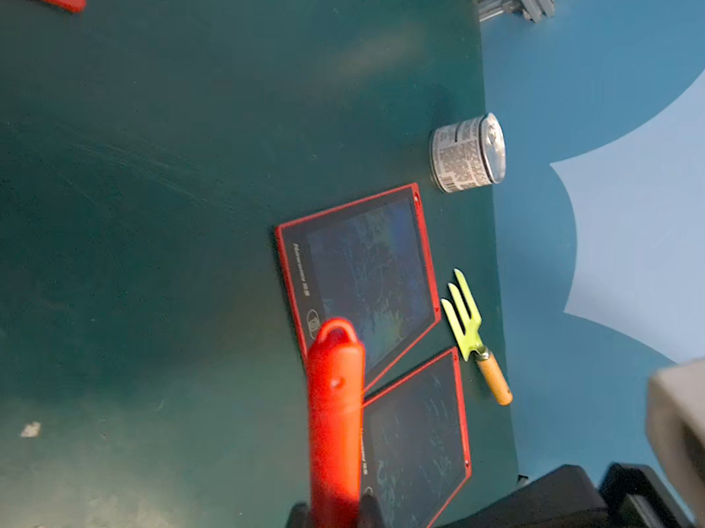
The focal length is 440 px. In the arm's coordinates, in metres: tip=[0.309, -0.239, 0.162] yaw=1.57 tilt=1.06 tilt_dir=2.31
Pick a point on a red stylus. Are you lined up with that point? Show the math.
Red stylus: pixel (334, 429)
Going straight down, the gripper lands at: (48, 427)
Gap right in the image ≈ -0.015 m, ignoring height (the point only appears right of the landing spot because of the viewpoint)
Gap up in the image ≈ 0.019 m
Image right, in the arm's axes = (cos(yaw), sin(yaw)) = (cos(1.57), sin(1.57)) = (0.001, 1.000)
Image up, in the arm's axes = (-sin(yaw), cos(yaw)) = (-1.000, 0.001)
Move = gap right × image right + gap up × image up = -0.015 × (0.001, 1.000) + 0.019 × (-1.000, 0.001) = (-0.019, -0.015) m
New position = tip + move = (0.309, -0.239) + (-0.019, -0.015) = (0.290, -0.254) m
Distance to move = √((-0.019)² + (-0.015)²) = 0.024 m
Lined up (within 0.02 m)? 0.024 ≥ 0.02, so no
